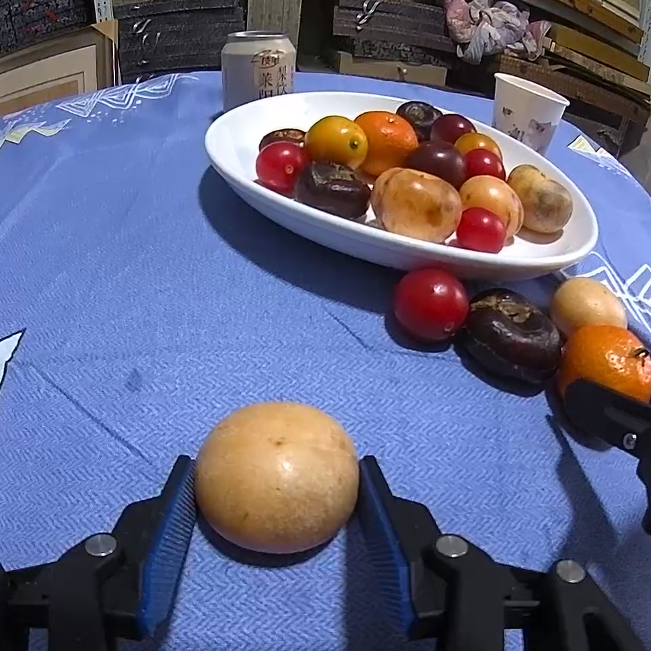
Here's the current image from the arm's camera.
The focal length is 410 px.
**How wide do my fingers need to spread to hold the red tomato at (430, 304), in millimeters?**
30 millimeters.

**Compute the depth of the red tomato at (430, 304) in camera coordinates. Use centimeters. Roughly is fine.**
15 centimeters.

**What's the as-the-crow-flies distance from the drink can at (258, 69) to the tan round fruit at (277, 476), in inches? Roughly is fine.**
13 inches.

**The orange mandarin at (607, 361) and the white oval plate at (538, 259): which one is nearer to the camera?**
The orange mandarin.

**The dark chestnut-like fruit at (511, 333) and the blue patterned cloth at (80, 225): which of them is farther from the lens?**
The blue patterned cloth.

